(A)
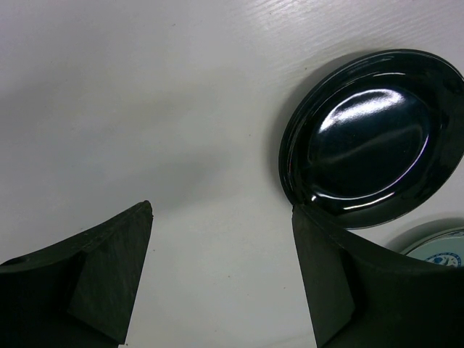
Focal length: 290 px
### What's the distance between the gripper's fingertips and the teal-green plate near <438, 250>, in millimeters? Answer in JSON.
{"value_mm": 277}

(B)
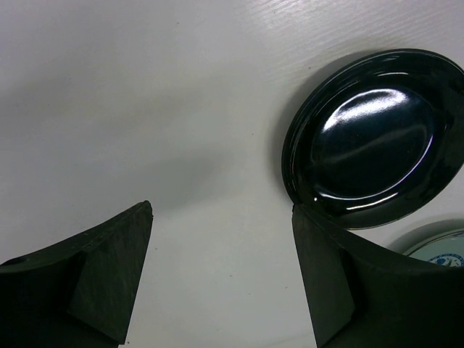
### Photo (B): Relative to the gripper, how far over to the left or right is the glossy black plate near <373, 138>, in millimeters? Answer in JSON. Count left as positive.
{"left_mm": -116}

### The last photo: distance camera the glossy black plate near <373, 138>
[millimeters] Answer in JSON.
{"value_mm": 221}

